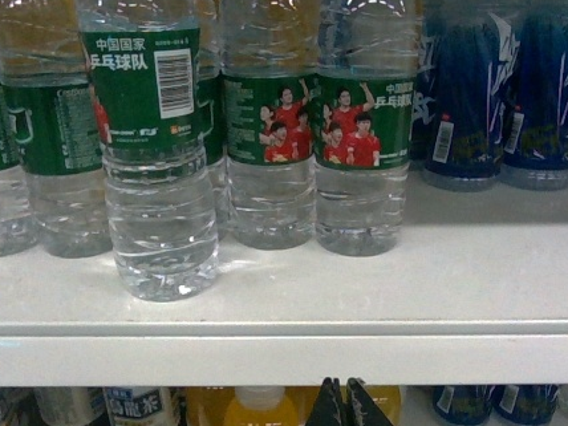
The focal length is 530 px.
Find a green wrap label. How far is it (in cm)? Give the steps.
Pixel: (267, 110)
Opposite edges: (269, 78), (269, 163)
Apparent size = 163 - 78 = 85 px
True size ~ 5.1 cm
Distance from the camera = focal length * true size / apparent size = 530 * 5.1 / 85 = 31.8 cm
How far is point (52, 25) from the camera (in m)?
0.299
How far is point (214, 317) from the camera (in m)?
0.301
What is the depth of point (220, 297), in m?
0.320
